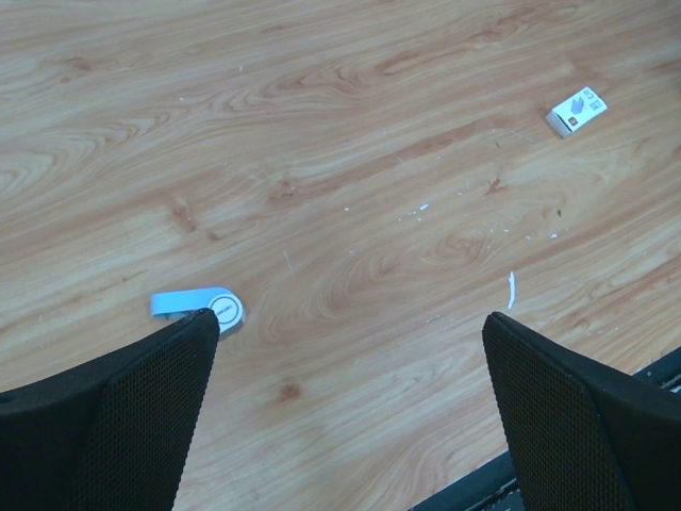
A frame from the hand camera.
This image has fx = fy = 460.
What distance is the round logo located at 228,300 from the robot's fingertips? 21.4 cm
